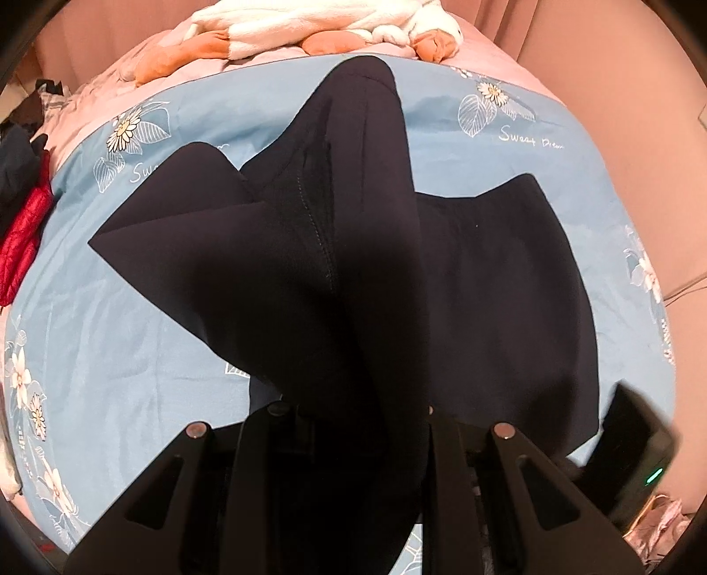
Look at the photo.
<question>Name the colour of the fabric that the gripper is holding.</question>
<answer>Black or very dark navy</answer>
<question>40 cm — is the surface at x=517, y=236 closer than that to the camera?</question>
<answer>yes</answer>
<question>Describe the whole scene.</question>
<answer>A black gripper holds up a piece of dark fabric above a light blue cloth printed with flowers. A white and orange plush toy lies on pink fabric at the top, and more clothing or fabric, some of it dark and some red, is piled at the left edge.</answer>
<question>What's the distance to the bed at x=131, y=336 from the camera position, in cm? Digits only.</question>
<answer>21</answer>
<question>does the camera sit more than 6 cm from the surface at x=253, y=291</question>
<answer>yes</answer>
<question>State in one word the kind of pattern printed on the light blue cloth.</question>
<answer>Floral</answer>
